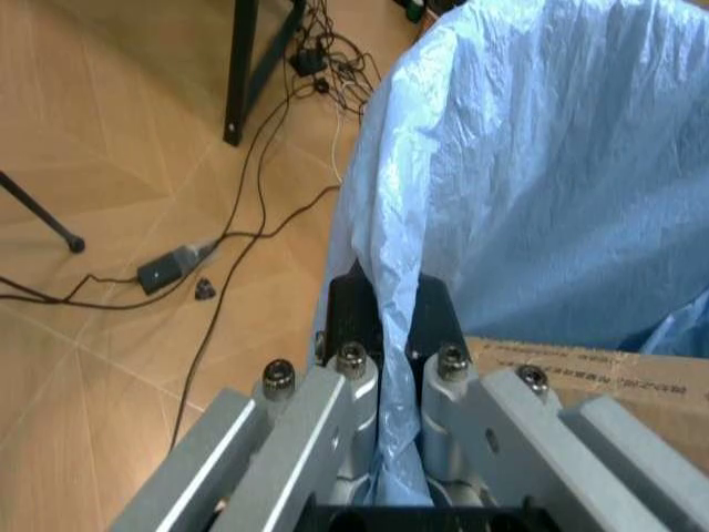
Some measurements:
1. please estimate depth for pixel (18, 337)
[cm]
76.4 cm
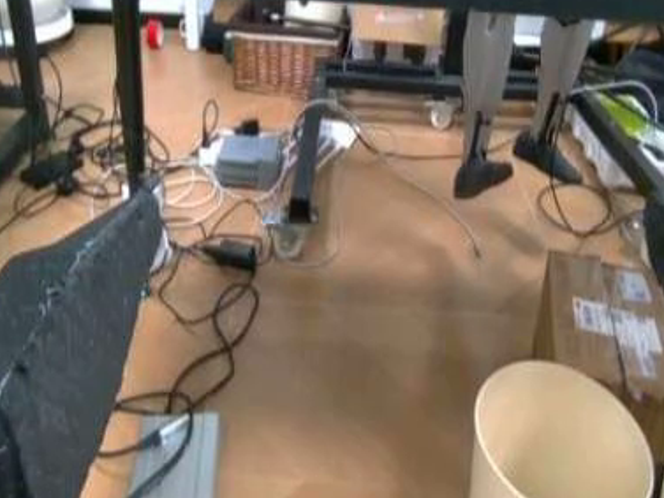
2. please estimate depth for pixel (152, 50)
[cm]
253.3 cm
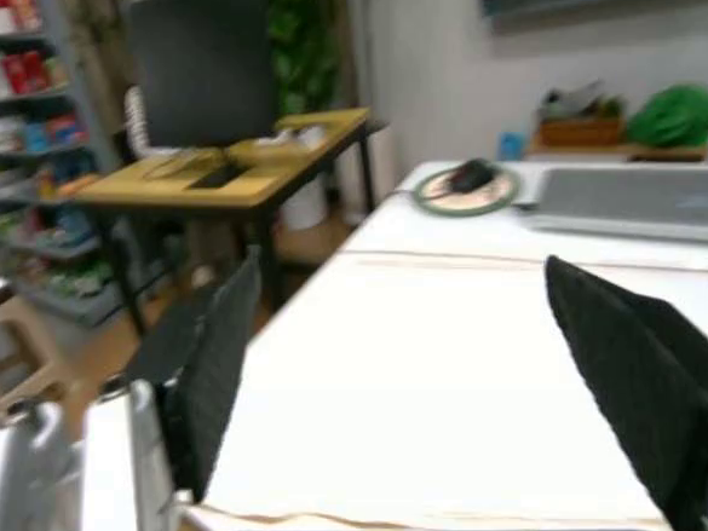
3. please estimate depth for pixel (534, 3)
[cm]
200.1 cm
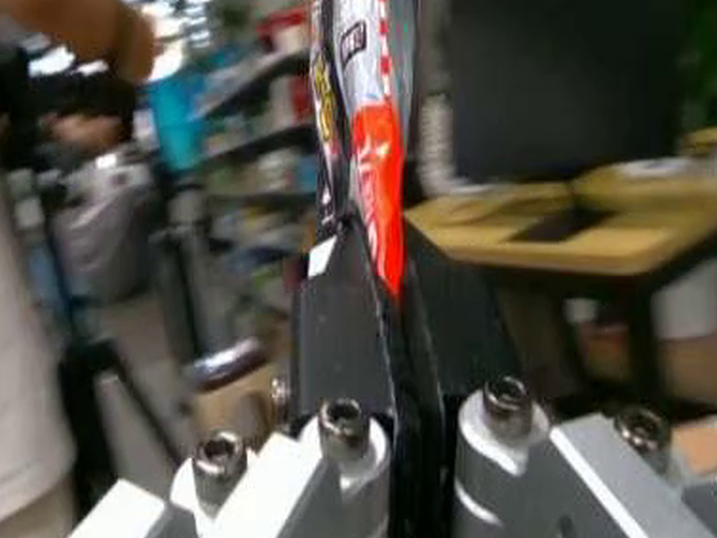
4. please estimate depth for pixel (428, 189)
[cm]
206.0 cm
